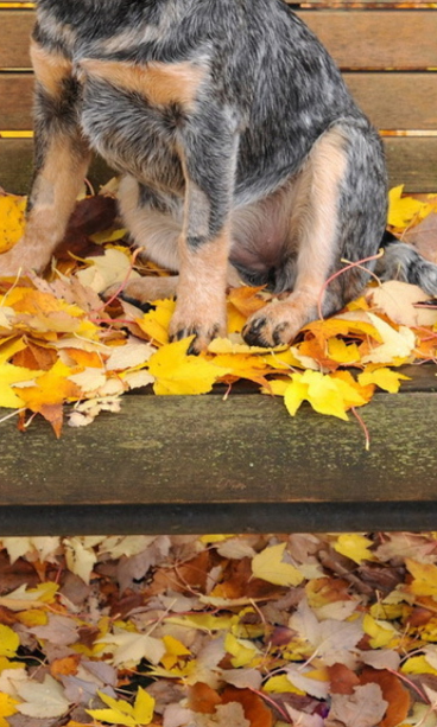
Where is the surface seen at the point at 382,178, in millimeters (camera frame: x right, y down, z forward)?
(357, -401, 2694)

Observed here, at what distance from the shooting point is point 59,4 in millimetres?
2449

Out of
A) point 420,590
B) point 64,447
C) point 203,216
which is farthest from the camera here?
point 420,590

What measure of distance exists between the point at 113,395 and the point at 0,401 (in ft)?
0.58

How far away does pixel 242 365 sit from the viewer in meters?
2.11

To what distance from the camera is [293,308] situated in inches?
90.9

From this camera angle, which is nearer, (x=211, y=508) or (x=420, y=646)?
(x=211, y=508)

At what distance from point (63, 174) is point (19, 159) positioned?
19.9 inches

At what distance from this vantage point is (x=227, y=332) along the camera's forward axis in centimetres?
234

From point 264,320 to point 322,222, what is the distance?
29 centimetres

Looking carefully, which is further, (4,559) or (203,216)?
(4,559)

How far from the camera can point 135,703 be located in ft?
8.26

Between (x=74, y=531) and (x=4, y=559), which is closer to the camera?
(x=74, y=531)

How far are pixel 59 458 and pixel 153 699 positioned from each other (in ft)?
2.51

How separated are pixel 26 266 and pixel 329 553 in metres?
1.00

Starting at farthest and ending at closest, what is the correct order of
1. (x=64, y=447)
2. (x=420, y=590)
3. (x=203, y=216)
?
(x=420, y=590)
(x=203, y=216)
(x=64, y=447)

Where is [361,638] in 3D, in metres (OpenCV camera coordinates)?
(0.30, 0.58, 2.71)

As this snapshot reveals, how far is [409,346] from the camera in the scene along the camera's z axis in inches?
85.9

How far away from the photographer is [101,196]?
9.64 ft

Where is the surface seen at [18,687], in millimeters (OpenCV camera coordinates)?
(-388, 627, 2561)

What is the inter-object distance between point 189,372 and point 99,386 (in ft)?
0.48

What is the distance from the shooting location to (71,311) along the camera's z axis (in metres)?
2.34

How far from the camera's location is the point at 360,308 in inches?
97.3
